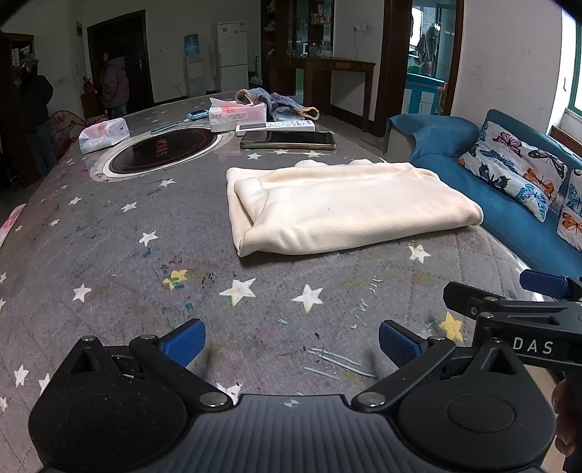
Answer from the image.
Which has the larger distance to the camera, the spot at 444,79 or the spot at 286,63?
the spot at 444,79
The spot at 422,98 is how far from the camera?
around 2.57 meters
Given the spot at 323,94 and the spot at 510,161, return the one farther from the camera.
the spot at 323,94
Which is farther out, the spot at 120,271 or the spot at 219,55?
the spot at 219,55
